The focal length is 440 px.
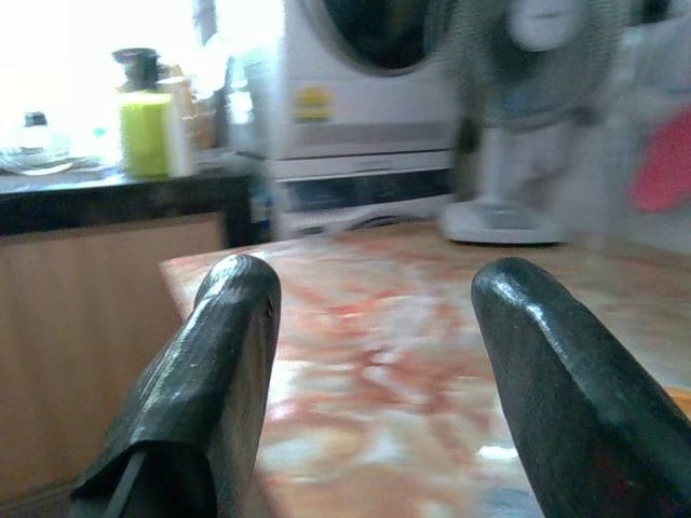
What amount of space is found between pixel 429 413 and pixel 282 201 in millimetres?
845

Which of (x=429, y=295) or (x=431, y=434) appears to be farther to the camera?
(x=429, y=295)

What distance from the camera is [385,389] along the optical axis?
42.5 centimetres

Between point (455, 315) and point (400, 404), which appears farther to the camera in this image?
point (455, 315)

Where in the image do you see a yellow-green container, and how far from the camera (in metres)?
(146, 131), 1.153 metres

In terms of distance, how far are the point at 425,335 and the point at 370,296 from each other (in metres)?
0.138

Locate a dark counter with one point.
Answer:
(108, 194)

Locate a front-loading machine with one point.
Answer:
[356, 86]

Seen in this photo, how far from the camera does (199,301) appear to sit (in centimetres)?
8.7

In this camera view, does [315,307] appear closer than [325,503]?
No

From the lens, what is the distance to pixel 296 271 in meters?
0.760

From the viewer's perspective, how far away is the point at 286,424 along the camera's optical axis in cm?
37.7

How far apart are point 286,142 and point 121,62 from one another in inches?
23.06

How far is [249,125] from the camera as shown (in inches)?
48.05

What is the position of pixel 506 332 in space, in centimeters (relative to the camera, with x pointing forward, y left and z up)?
(8.7, -3.1, -1.5)

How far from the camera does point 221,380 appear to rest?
0.199 feet

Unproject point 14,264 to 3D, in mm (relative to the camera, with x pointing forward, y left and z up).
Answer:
(1032, 798, -17)

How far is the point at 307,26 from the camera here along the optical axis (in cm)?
99.0

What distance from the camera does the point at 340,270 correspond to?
760 mm

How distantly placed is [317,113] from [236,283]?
1.055m
